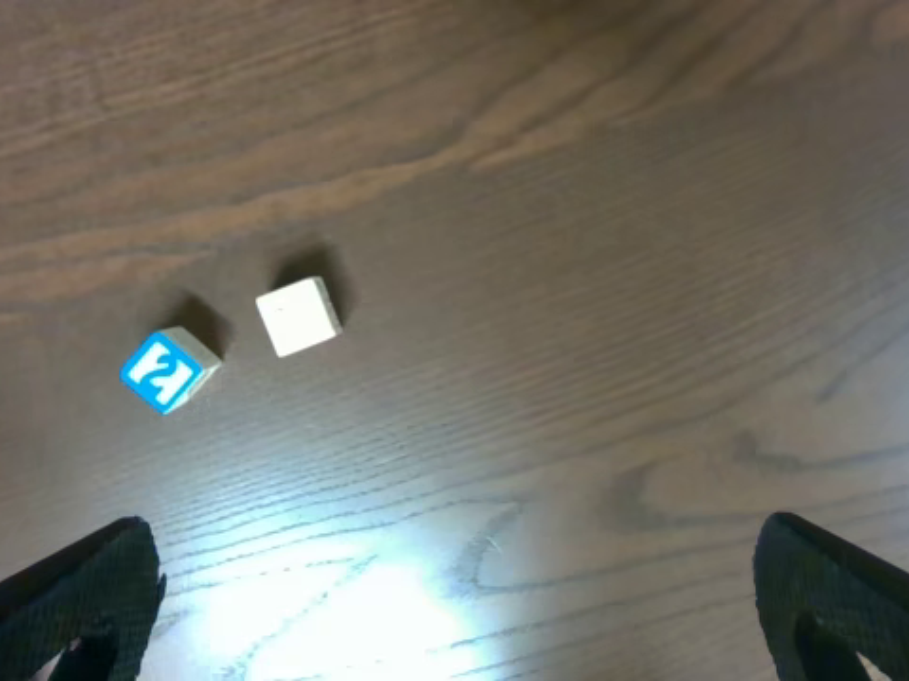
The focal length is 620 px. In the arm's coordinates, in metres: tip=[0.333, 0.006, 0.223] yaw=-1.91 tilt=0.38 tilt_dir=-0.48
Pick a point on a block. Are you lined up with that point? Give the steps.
Block: at (298, 314)
Spot straight below the gripper: (423, 380)
Gap right in the picture ≈ -0.060 m
Gap up in the picture ≈ 0.035 m
Picture right, in the arm's axes = (cos(yaw), sin(yaw)) = (cos(-1.91), sin(-1.91)) = (-0.333, -0.943)
Picture up, in the arm's axes = (-sin(yaw), cos(yaw)) = (0.943, -0.333)
Move = gap right × picture right + gap up × picture up = -0.060 × (-0.333, -0.943) + 0.035 × (0.943, -0.333) = (0.053, 0.045) m
Target = tip + move = (0.333, 0.006) + (0.053, 0.045) = (0.386, 0.051) m
Length of the move = √(0.053² + 0.045²) = 0.070 m
Lined up (within 0.02 m)? 0.070 ≥ 0.02, so no
